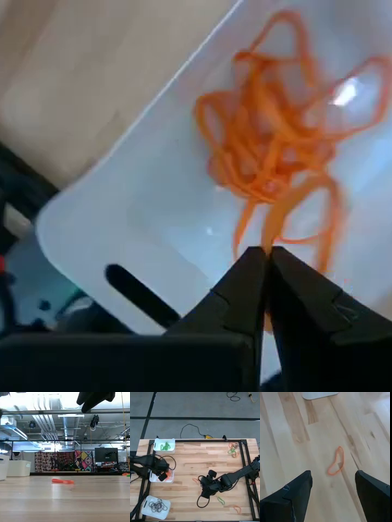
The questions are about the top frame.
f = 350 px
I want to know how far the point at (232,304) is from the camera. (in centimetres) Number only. 6.8
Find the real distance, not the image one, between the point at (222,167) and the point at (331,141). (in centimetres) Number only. 6.9
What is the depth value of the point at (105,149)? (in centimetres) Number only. 24.7
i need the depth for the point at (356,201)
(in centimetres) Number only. 22.5
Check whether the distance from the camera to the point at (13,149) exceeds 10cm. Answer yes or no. Yes.
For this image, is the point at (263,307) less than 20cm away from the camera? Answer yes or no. Yes.
